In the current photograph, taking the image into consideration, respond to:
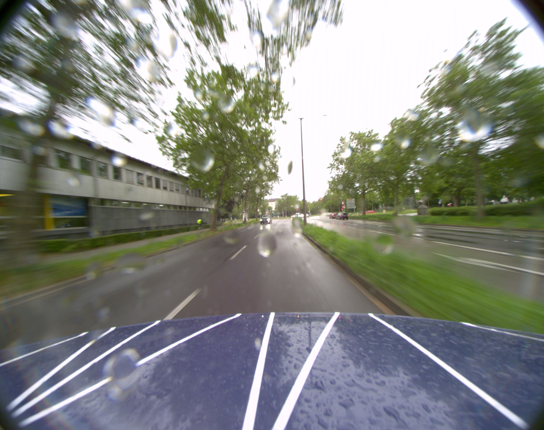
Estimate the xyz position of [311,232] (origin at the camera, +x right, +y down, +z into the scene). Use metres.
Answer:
(2.45, 1.00, 12.13)

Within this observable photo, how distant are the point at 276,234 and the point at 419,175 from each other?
830 inches

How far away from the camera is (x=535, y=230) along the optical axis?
35.2 feet

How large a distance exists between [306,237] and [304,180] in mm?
8194

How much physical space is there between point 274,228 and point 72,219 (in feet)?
58.6

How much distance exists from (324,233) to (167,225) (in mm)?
24597

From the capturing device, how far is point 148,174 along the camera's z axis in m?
23.7

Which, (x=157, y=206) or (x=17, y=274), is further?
(x=157, y=206)

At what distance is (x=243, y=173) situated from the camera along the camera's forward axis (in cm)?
2165

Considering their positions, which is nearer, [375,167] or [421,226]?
[421,226]

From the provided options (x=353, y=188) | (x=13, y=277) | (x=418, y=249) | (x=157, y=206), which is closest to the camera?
(x=13, y=277)

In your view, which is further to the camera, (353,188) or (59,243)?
(353,188)

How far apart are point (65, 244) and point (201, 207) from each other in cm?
2686

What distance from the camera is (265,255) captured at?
7783 millimetres

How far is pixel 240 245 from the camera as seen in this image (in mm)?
10807

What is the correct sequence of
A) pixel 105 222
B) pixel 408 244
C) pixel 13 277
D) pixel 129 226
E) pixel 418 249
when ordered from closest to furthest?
pixel 13 277 < pixel 418 249 < pixel 408 244 < pixel 105 222 < pixel 129 226

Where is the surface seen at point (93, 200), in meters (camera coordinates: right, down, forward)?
(-16.35, -1.54, 17.41)

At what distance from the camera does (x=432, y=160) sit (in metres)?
20.0

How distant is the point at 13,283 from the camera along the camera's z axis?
4.56 meters

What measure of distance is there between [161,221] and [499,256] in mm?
30382

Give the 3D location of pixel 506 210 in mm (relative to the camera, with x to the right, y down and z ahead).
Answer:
(25367, -703, 20740)

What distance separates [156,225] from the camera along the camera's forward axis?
2536 centimetres

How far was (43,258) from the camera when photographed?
553 cm
